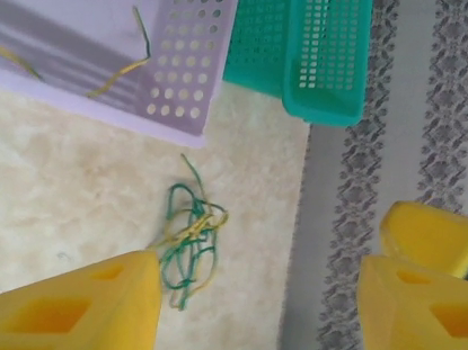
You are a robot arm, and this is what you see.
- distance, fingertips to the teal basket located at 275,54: 0.357 metres
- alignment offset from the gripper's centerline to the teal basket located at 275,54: 0.015 metres to the right; 0.068 metres down
